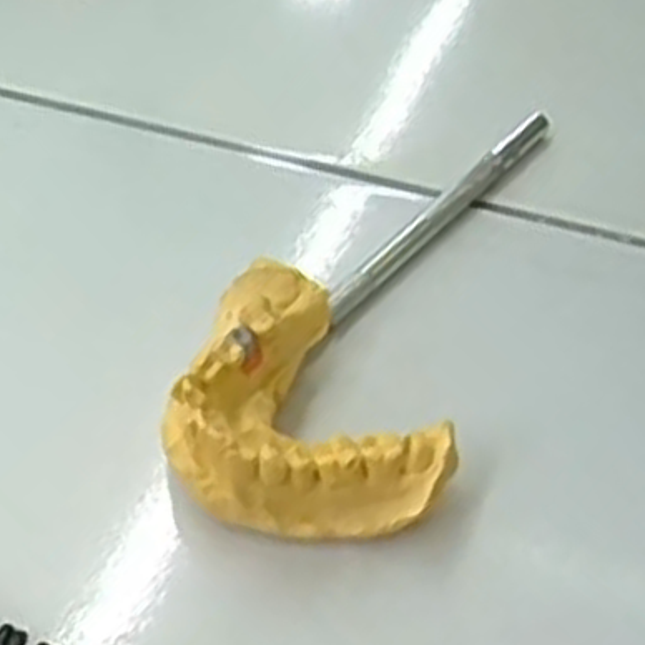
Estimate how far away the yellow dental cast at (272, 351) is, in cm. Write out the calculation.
Edges: (222, 297), (424, 516)
Actual size ≈ 7.3 cm
Size in the image = √((424 − 222)² + (516 − 297)²) = 298 px
Focal length ≈ 1180 px
Depth = focal length × actual size ÷ size in the image = 1180 × 7.3 ÷ 298 = 28.9 cm
